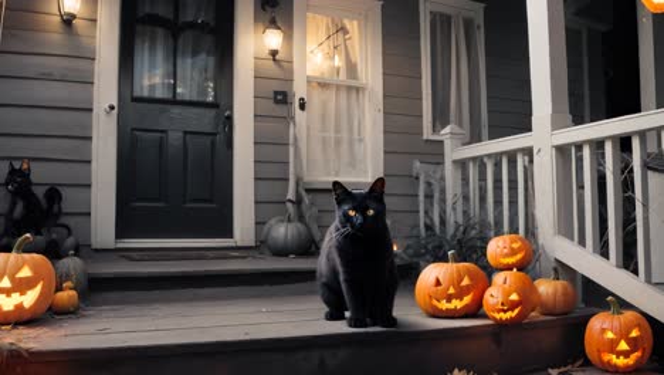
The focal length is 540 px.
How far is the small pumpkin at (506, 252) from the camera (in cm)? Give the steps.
Edge pixels: (486, 251), (533, 251)
Physical span ≈ 25.8 cm
Apparent span = 533 - 486 = 47 px
Depth = focal length × physical span / apparent span = 540 × 25.8 / 47 = 296.4 cm
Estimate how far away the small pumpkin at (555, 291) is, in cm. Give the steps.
Edge pixels: (555, 266), (555, 315)
Physical span ≈ 24.7 cm
Apparent span = 315 - 266 = 49 px
Depth = focal length × physical span / apparent span = 540 × 24.7 / 49 = 272.2 cm
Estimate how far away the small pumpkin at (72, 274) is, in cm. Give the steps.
Edge pixels: (71, 250), (82, 296)
Physical span ≈ 24.5 cm
Apparent span = √((82 - 71)² + (296 - 250)²) = 47 px
Depth = focal length × physical span / apparent span = 540 × 24.5 / 47 = 281.5 cm
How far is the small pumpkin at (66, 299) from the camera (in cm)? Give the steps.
Edge pixels: (68, 280), (68, 313)
Physical span ≈ 15.4 cm
Apparent span = 313 - 280 = 33 px
Depth = focal length × physical span / apparent span = 540 × 15.4 / 33 = 252.0 cm
